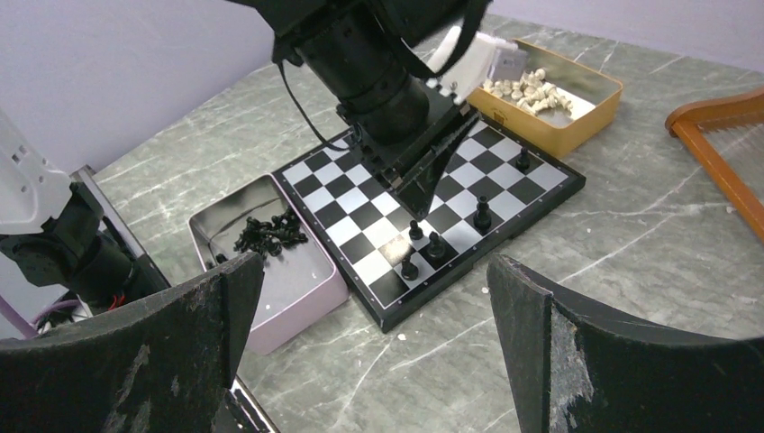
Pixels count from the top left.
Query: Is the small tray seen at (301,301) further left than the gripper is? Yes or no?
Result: yes
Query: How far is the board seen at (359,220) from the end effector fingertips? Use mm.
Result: 308
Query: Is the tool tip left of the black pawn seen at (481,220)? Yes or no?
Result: yes
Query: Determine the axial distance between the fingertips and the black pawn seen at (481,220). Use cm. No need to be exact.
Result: 18
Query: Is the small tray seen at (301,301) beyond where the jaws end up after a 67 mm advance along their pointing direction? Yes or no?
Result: yes
